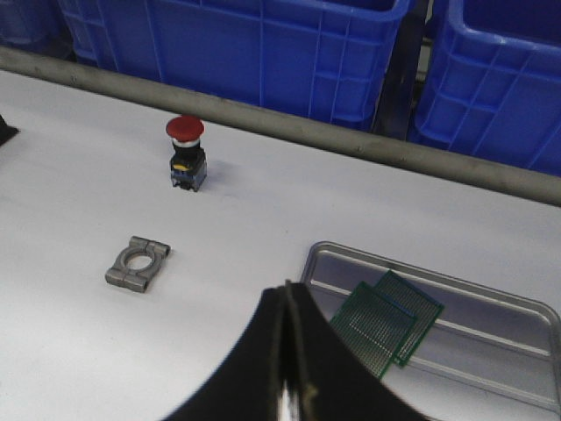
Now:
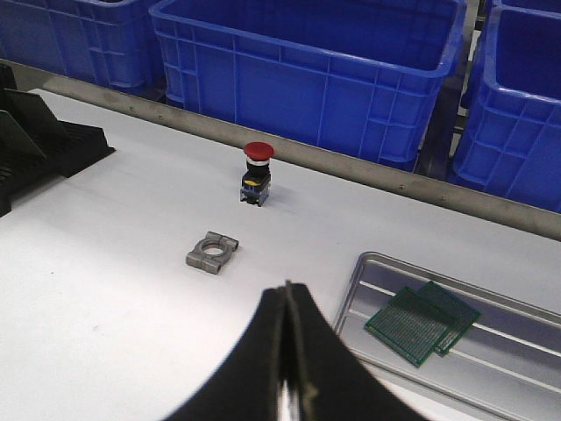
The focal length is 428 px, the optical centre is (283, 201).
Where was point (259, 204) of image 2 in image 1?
[195, 189]
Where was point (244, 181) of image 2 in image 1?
[173, 165]
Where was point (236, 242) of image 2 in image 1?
[166, 247]
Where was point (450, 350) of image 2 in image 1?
[411, 358]
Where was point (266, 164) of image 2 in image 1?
[197, 144]
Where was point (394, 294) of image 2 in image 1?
[349, 292]
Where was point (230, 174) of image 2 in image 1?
[159, 150]
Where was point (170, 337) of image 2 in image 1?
[88, 386]
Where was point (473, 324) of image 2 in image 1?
[436, 322]
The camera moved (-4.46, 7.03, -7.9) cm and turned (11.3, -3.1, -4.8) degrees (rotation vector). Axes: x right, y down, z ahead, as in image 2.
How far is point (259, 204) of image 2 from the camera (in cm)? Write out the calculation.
Match in image 1: (195, 189)
Lens distortion: small
Corrected for the turn = (195, 189) rotated by (-11.3, 3.1, 4.8) degrees = (216, 267)
Parallax in y = 267 - 204 = 63 px
Pixels from centre = 267 - 201 = 66 px
Depth = (focal length × move down - pixels from centre × move ahead) / parallax = (428 × 7.03 - 66 × (-7.9)) / 63 = (3008.84 - (-521.4)) / 63 = 3530.24 / 63 = 56.0 cm
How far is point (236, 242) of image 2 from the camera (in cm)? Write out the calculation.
Match in image 1: (166, 247)
Lens distortion: small
Corrected for the turn = (166, 247) rotated by (-11.3, 3.1, 4.8) degrees = (179, 325)
Parallax in y = 325 - 242 = 83 px
Pixels from centre = 325 - 201 = 124 px
Depth = (focal length × move down - pixels from centre × move ahead) / parallax = (428 × 7.03 - 124 × (-7.9)) / 83 = (3008.84 - (-979.6)) / 83 = 3988.44 / 83 = 48.1 cm
